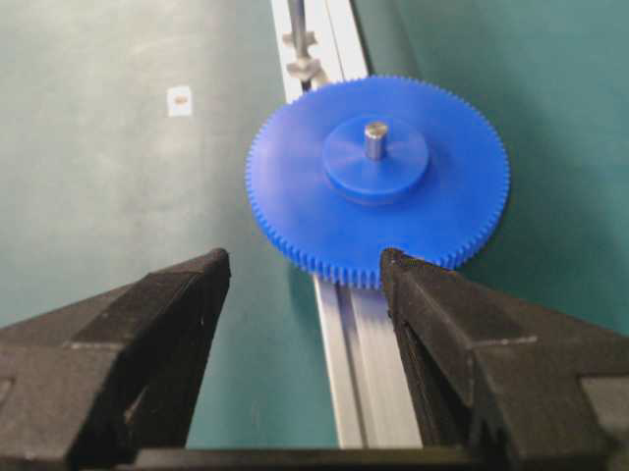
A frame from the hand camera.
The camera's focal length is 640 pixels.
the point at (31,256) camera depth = 41.3 centimeters
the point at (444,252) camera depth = 31.6 centimeters
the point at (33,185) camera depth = 44.7 centimeters
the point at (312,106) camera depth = 37.5 centimeters
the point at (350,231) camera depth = 32.6 centimeters
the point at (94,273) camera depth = 40.1 centimeters
